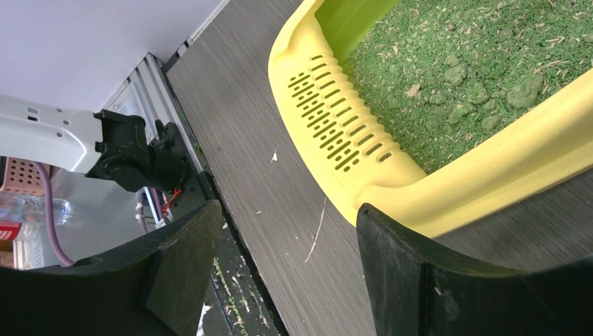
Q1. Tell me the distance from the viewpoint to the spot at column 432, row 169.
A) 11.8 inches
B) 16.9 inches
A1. A) 11.8 inches

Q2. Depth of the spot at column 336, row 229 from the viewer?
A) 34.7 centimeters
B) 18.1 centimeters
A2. A) 34.7 centimeters

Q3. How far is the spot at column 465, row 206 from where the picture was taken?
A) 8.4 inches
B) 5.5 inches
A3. A) 8.4 inches

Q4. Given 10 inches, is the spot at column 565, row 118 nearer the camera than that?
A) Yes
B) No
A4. A) Yes

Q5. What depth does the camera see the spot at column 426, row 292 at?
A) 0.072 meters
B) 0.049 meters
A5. A) 0.072 meters

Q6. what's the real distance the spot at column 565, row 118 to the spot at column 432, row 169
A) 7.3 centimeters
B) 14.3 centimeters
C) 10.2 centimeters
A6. B) 14.3 centimeters

